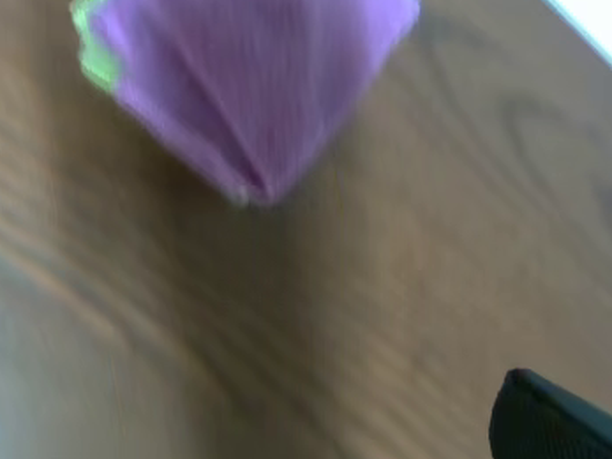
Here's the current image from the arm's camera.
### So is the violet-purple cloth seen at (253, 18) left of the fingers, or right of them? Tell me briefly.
From what I can see, right.

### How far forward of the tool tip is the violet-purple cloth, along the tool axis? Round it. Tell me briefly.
The violet-purple cloth: 16cm.

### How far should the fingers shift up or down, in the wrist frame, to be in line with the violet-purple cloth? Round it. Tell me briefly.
Target offset 3cm up.

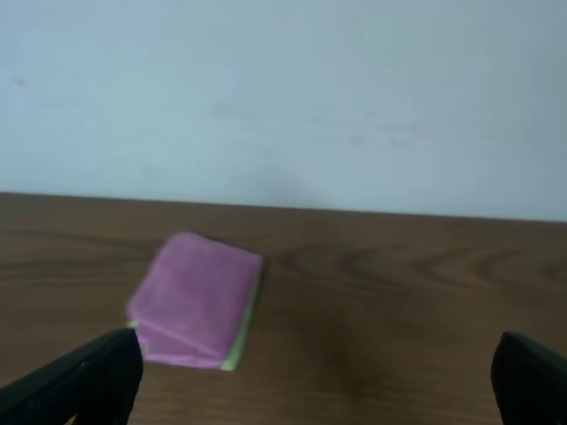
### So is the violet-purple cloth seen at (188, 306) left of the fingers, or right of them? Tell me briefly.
From what I can see, left.

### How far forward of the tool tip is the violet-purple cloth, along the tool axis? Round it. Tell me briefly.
The violet-purple cloth: 26cm.

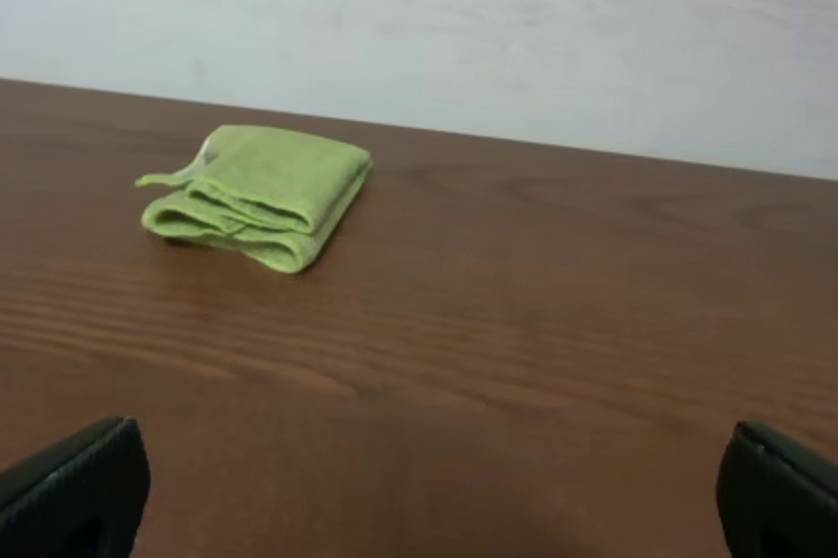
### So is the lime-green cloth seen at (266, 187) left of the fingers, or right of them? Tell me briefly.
From what I can see, left.

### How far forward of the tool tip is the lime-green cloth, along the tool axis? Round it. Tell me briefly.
The lime-green cloth: 31cm.

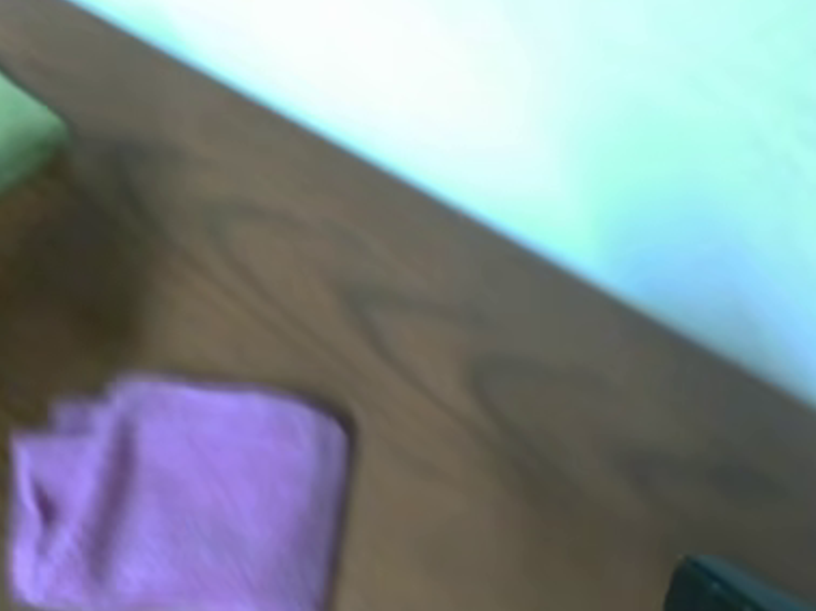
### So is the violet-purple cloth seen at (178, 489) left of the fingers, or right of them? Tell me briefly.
From what I can see, left.

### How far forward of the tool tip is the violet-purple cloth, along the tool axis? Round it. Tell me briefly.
The violet-purple cloth: 21cm.

